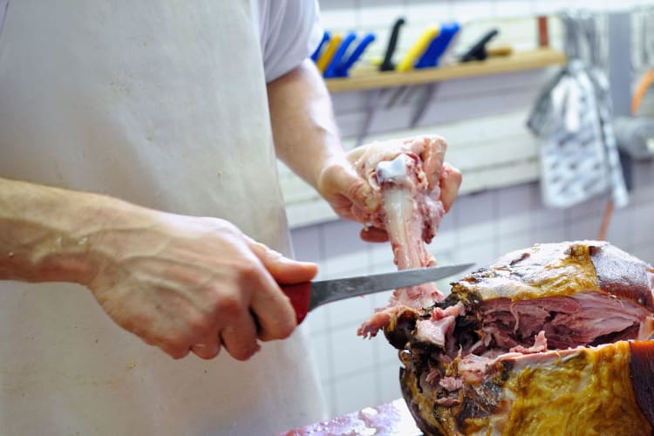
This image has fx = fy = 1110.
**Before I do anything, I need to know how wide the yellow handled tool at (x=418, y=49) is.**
0.1 feet.

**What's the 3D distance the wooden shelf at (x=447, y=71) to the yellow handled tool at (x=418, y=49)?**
0.3 feet.

